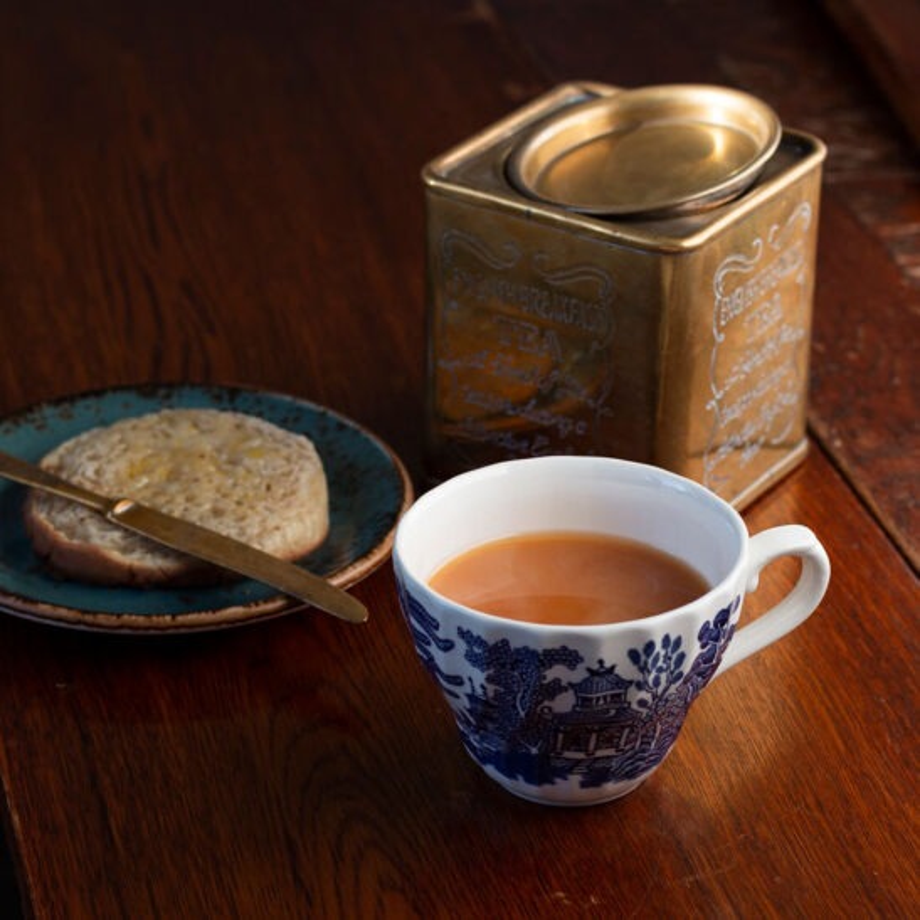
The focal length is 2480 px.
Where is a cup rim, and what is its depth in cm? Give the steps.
Pixel: (577, 461)
Edges: (396, 539), (745, 539)
Apparent size = 745 - 396 = 349 px
True size ~ 9.0 cm
Distance from the camera = focal length * true size / apparent size = 2480 * 9.0 / 349 = 64.0 cm
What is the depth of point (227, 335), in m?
0.863
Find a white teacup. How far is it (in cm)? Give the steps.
Pixel: (606, 668)
Edges: (428, 668), (824, 554)
Apparent size = sqrt((824 - 428)**2 + (668 - 554)**2) = 412 px
True size ~ 10.3 cm
Distance from the camera = focal length * true size / apparent size = 2480 * 10.3 / 412 = 62.0 cm
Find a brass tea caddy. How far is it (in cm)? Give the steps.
Pixel: (626, 285)
Edges: (428, 372), (818, 197)
Apparent size = sqrt((818 - 428)**2 + (372 - 197)**2) = 427 px
True size ~ 12.5 cm
Distance from the camera = focal length * true size / apparent size = 2480 * 12.5 / 427 = 72.6 cm
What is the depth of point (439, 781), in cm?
64.6
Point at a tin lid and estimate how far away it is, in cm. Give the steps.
Pixel: (646, 152)
Edges: (508, 169), (781, 132)
Apparent size = sqrt((781 - 508)**2 + (169 - 132)**2) = 275 px
True size ~ 8.1 cm
Distance from the camera = focal length * true size / apparent size = 2480 * 8.1 / 275 = 73.0 cm
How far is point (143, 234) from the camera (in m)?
0.946
